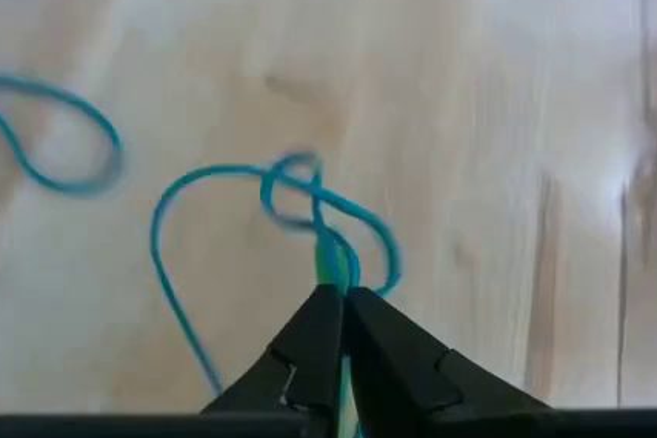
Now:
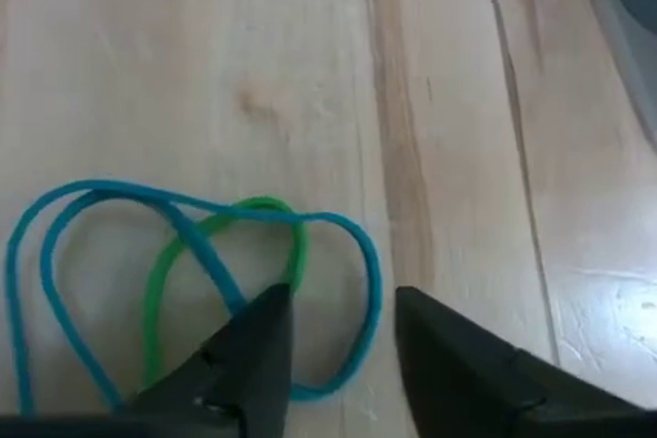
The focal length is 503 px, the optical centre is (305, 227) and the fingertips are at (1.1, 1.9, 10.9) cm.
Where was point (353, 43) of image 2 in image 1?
[526, 226]
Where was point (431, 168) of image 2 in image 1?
[560, 319]
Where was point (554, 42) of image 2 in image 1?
out of view
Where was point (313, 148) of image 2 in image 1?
[491, 290]
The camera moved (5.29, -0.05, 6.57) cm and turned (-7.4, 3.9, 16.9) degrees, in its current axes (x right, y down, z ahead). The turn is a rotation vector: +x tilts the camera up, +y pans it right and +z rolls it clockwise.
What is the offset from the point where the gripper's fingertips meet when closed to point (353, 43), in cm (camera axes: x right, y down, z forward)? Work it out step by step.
Same point in image 1: (526, 226)
Lens distortion: small
Without the rotation = (526, 226) rotated by (7.4, -3.9, -16.9) degrees = (471, 104)
Parallax in x = 471 - 353 = 118 px
Pixels from centre = 471 - 305 = 166 px
Depth = (focal length · move right - pixels from centre · move ahead) / parallax = (503 · 5.29 - 166 · 6.57) / 118 = (2660.87 - 1090.62) / 118 = 1570.25 / 118 = 13.3 cm
Right of the camera = (x - centre x) · depth / focal length = (353 - 305) · 13.3 / 503 = 1.3 cm
Down from the camera = (y - centre y) · depth / focal length = (43 - 227) · 13.3 / 503 = -4.9 cm
From the fingertips = (right, down, depth) - fingertips = (1.3, -4.9, 13.3) - (1.1, 1.9, 10.9) = (0.2, -6.8, 2.4) cm
Between the fingers? no
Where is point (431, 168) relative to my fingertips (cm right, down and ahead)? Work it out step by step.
Same point in image 1: (560, 319)
Lens distortion: small
Without the rotation = (560, 319) rotated by (7.4, -3.9, -16.9) degrees = (523, 182)
Parallax in x = 523 - 431 = 92 px
Pixels from centre = 523 - 305 = 218 px
Depth = (focal length · move right - pixels from centre · move ahead) / parallax = (503 · 5.29 - 218 · 6.57) / 92 = (2660.87 - 1432.26) / 92 = 1228.61 / 92 = 13.4 cm
Right of the camera = (x - centre x) · depth / focal length = (431 - 305) · 13.4 / 503 = 3.4 cm
Down from the camera = (y - centre y) · depth / focal length = (168 - 227) · 13.4 / 503 = -1.6 cm
From the fingertips = (right, down, depth) - fingertips = (3.4, -1.6, 13.4) - (1.1, 1.9, 10.9) = (2.3, -3.5, 2.5) cm
Between the fingers? no
